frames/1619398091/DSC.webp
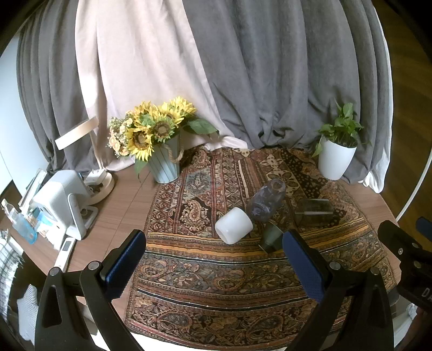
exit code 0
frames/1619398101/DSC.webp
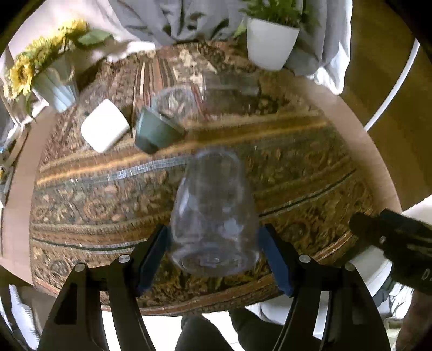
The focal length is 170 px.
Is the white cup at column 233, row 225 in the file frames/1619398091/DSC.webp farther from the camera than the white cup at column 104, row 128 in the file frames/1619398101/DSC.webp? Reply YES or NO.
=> YES
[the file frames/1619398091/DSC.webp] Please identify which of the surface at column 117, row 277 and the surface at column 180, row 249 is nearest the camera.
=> the surface at column 117, row 277
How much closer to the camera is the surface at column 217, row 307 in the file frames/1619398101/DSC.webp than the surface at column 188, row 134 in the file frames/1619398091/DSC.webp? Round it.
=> 44 cm
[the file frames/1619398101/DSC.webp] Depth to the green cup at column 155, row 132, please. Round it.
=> 19 cm
